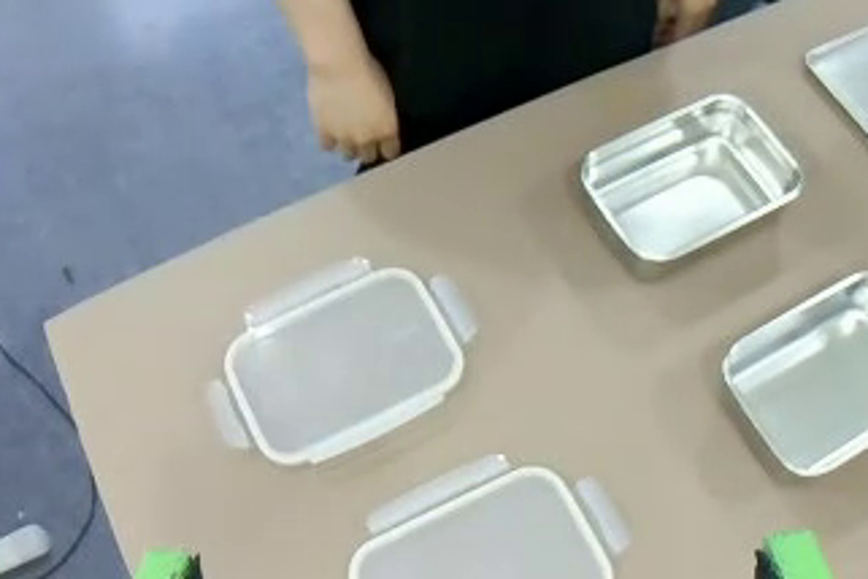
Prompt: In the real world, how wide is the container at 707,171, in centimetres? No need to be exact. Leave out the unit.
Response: 12

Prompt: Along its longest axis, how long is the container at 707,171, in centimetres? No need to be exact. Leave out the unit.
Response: 18

